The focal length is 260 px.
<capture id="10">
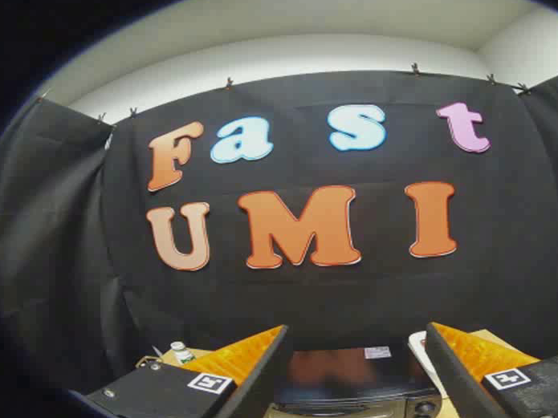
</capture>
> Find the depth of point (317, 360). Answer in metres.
Estimated at 0.459 m.
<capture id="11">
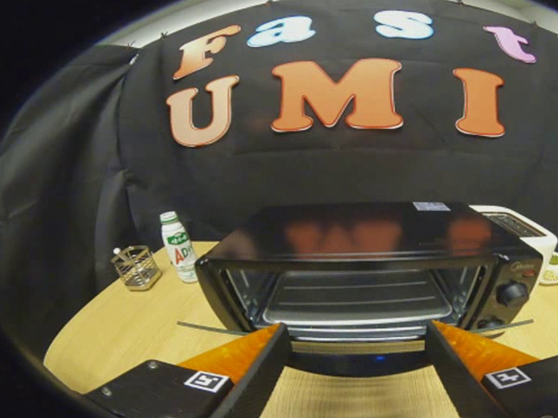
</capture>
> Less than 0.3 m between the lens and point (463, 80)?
no
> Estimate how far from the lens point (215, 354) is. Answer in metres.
0.105 m, roughly.
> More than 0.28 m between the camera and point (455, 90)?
yes
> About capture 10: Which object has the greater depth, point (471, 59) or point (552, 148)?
The farther one is point (471, 59).
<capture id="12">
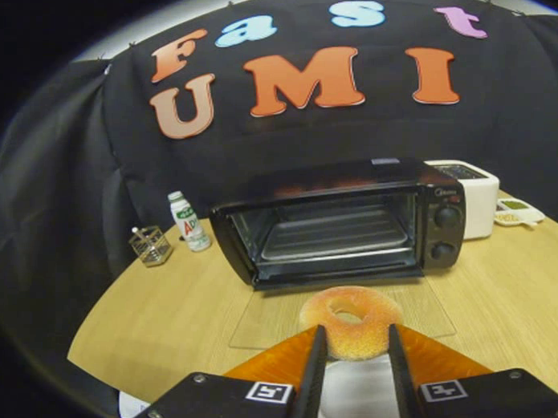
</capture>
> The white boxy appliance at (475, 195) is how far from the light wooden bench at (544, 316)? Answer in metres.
About 0.268 m.
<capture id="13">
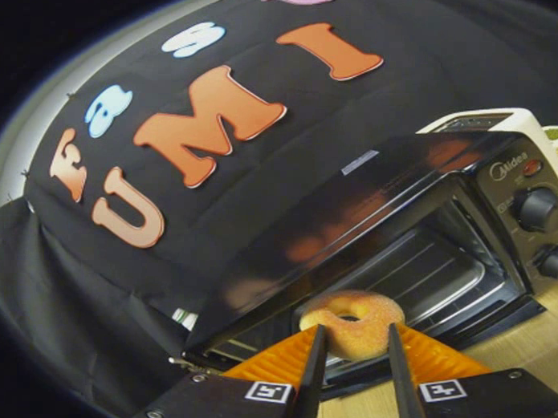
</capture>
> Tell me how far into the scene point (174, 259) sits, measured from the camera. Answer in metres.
Depth: 0.944 m.
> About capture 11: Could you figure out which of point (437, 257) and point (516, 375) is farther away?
Point (437, 257), I'd say.
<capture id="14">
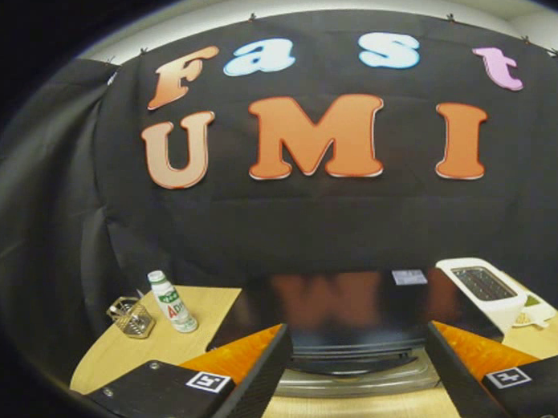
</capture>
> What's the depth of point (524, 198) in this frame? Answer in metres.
Approximately 0.602 m.
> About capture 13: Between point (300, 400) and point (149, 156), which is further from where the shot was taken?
Farther: point (149, 156)
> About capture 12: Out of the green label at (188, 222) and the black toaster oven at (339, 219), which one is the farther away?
The green label is deeper.
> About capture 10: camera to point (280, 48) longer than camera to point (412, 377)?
yes
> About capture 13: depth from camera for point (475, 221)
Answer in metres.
Point (475, 221) sits about 0.116 m away.
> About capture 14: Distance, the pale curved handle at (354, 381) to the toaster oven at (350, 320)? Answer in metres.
Straight line: 0.105 m.
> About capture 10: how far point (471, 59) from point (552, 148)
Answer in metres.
approx 0.791 m
